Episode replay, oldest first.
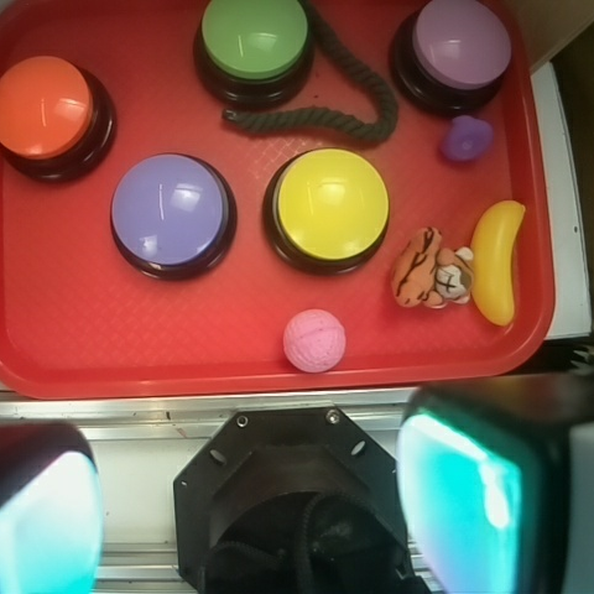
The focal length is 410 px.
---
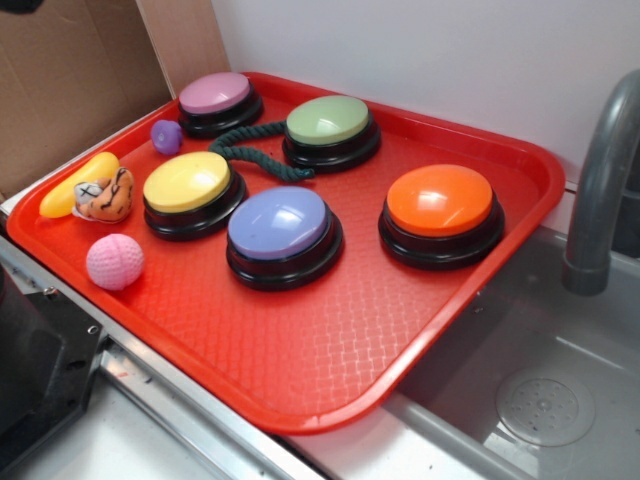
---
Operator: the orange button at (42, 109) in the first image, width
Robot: About 7.1 centimetres.
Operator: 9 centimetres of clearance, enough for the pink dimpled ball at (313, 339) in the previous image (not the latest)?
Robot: Yes.
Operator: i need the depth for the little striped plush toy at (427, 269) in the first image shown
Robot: About 26.3 centimetres.
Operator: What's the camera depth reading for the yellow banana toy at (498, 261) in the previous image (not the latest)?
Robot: About 27.1 centimetres.
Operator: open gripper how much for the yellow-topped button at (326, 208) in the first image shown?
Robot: About 7.1 centimetres.
